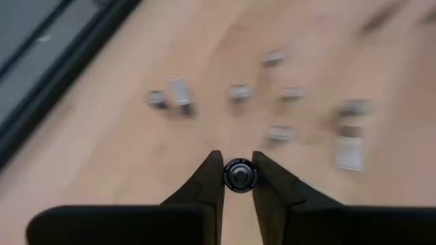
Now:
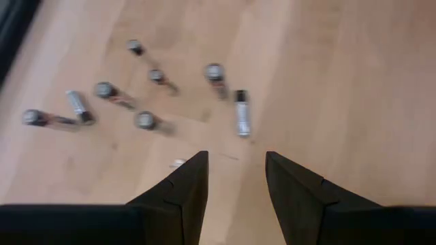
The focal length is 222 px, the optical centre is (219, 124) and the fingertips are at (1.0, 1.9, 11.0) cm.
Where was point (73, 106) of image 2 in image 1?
[179, 95]
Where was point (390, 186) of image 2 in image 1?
out of view
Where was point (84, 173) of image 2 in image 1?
[173, 163]
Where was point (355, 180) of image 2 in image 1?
out of view
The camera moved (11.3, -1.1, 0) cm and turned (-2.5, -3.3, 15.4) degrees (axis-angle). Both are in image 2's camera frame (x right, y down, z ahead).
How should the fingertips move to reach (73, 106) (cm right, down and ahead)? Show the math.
Same point in image 1: (179, 95)
Lens distortion: small
Without the rotation = (179, 95) rotated by (2.5, 3.3, -15.4) degrees = (184, 95)
Disparity in x = 184 - 73 = 111 px
Pixels from centre = 184 - 219 = -35 px
Depth = (focal length * move right - pixels from centre * move ahead) / disparity = (222 * 11.3 - (-35) * 0) / 111 = (2508.6 - 0) / 111 = 2508.6 / 111 = 22.6 cm
Right of the camera ~ -15.1 cm
Down from the camera ~ -1.9 cm
Offset = (right, down, depth) - fingertips = (-15.1, -1.9, 22.6) - (1.0, 1.9, 11.0) = (-16.1, -3.8, 11.6) cm
Between the fingers? no
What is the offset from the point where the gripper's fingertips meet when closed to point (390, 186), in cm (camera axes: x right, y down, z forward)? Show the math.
Same point in image 1: out of view, so can't triangulate
Depth ~ 17.7 cm
Right of the camera ~ 13.8 cm
Down from the camera ~ 5.0 cm
Offset = (right, down, depth) - fingertips = (13.8, 5.0, 17.7) - (1.0, 1.9, 11.0) = (12.8, 3.1, 6.7) cm
Between the fingers? no
